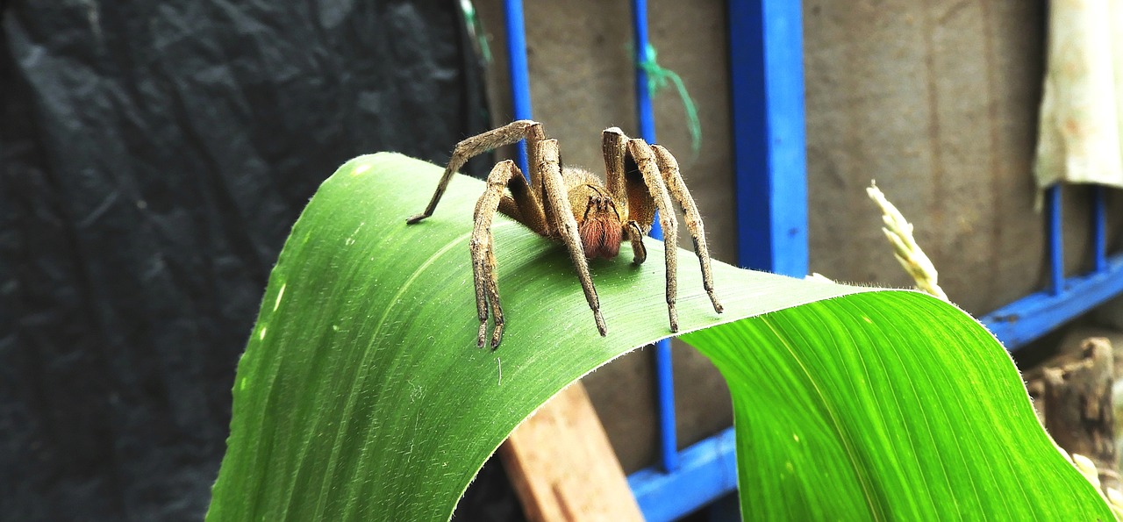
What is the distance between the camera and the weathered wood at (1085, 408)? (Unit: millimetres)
The depth is 641 millimetres.
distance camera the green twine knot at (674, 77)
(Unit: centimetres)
Maybe 69.2 centimetres.
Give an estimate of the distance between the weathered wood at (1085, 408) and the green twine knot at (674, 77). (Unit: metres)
About 0.379 metres apart.
